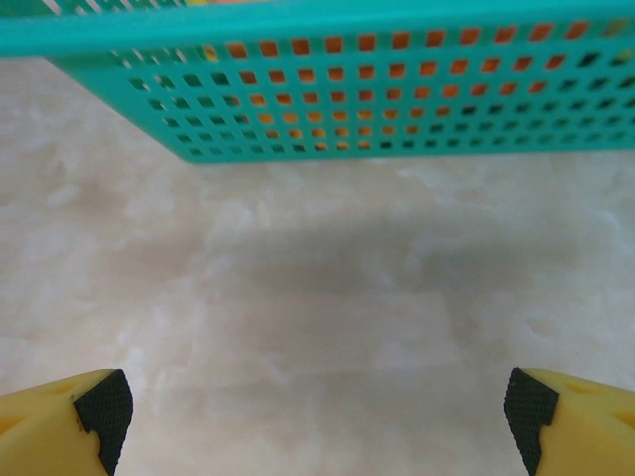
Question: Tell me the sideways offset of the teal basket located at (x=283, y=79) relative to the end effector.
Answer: The TCP must translate sideways to align with the teal basket located at (x=283, y=79), by 13 mm left.

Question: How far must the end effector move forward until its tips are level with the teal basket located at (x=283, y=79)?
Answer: The forward offset of the teal basket located at (x=283, y=79) from the gripper's fingertips along the gripper's pointing direction is 87 mm.

